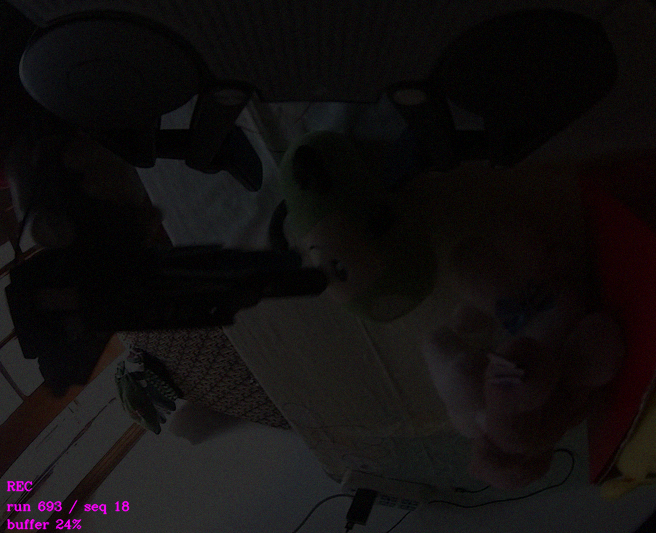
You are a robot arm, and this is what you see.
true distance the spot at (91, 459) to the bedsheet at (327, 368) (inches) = 50.0
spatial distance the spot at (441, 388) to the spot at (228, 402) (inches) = 31.3
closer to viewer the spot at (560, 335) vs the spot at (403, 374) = spot at (560, 335)
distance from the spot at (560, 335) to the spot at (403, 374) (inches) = 7.2
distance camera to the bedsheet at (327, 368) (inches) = 13.1
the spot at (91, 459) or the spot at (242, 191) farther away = spot at (91, 459)
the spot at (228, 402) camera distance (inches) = 32.2
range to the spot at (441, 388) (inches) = 7.5
